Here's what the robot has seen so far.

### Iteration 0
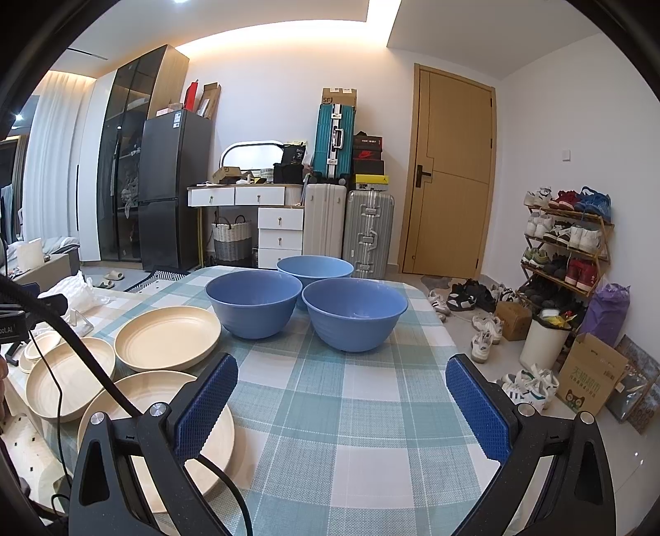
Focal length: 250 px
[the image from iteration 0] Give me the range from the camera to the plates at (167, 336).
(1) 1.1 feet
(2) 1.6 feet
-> 1

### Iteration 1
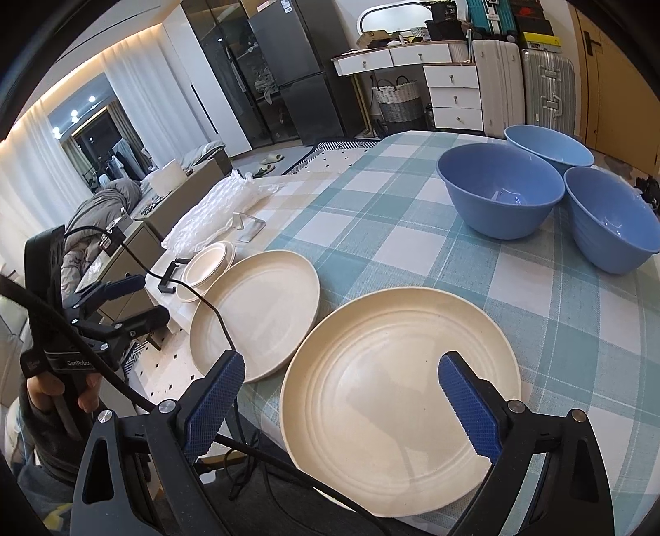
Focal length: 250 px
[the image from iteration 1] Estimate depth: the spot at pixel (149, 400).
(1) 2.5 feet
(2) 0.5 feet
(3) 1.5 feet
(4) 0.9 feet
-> 1
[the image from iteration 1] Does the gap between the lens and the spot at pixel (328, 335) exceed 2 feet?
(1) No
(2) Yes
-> 1
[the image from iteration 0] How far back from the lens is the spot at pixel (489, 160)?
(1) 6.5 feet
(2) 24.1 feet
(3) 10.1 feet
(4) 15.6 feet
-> 1
